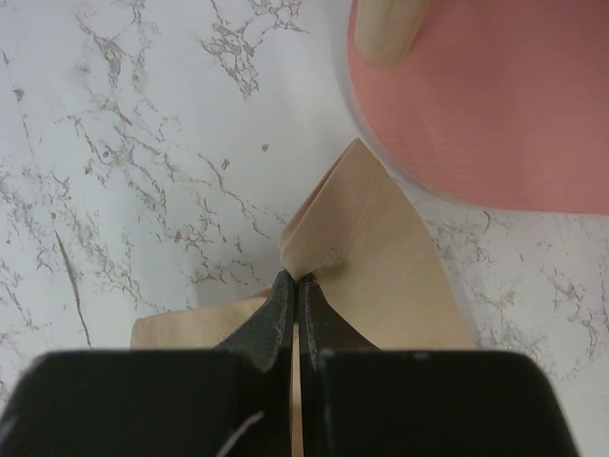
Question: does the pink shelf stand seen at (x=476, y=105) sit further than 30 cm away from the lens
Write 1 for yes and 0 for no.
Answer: 0

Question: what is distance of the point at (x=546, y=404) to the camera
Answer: 3.1 cm

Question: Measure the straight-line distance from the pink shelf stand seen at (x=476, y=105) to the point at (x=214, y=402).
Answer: 20.7 cm

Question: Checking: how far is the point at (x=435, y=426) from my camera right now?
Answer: 3.0 cm

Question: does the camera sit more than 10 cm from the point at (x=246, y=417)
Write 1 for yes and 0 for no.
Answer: 0

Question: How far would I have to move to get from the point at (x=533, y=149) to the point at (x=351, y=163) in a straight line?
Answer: 10.2 cm

